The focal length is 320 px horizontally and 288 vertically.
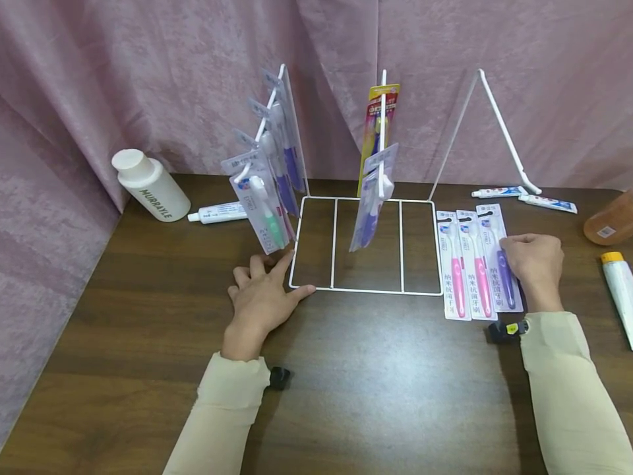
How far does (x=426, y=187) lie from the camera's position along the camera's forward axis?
2.072 ft

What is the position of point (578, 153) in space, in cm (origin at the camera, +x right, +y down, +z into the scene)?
(45.8, -16.3, 52.9)

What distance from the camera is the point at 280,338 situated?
0.502 m

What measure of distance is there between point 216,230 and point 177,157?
183 mm

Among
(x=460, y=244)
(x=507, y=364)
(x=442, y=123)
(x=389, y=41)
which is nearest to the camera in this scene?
(x=389, y=41)

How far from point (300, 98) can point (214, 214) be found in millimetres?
278

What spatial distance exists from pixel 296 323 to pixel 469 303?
11.01 inches

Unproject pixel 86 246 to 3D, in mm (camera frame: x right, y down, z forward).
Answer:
(-405, 18, 589)

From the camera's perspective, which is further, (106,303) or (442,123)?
(106,303)

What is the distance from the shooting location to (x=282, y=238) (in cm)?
45.5

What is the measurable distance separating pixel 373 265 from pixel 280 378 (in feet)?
0.796

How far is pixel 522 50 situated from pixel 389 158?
0.255m

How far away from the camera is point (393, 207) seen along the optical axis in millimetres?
611

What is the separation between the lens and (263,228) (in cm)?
42.0

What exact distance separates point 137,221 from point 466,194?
648mm

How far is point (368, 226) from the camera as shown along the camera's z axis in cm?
41.2

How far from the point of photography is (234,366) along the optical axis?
38.7 centimetres

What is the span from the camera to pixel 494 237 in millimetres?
552

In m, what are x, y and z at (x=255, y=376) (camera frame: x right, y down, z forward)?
(-0.074, 0.189, 0.396)

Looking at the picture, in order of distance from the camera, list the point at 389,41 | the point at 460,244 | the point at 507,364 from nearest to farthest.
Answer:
the point at 389,41, the point at 507,364, the point at 460,244

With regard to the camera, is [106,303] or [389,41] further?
[106,303]

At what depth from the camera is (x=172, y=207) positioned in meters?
0.600
